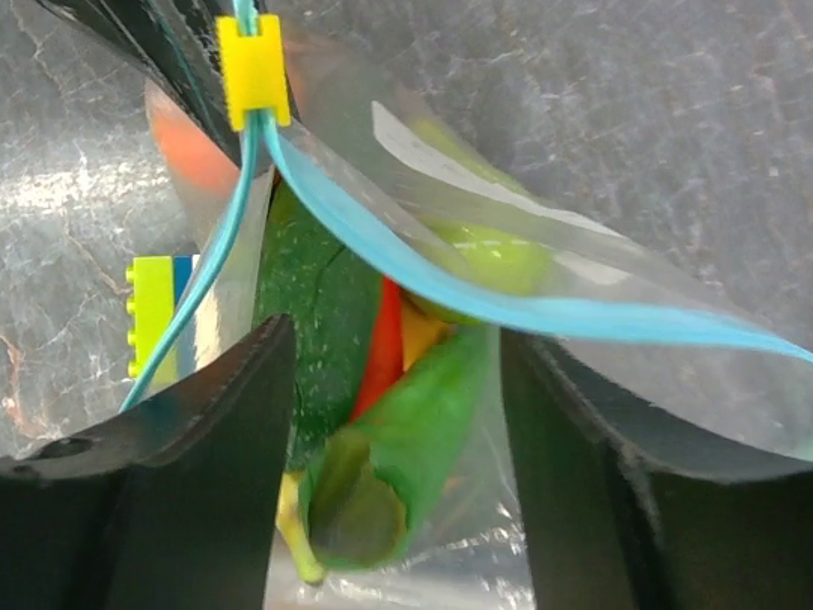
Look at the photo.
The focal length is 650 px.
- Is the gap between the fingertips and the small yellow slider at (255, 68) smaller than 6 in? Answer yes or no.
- yes
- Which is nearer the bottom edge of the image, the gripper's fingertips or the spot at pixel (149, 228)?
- the gripper's fingertips
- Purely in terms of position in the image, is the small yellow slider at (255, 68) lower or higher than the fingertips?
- higher
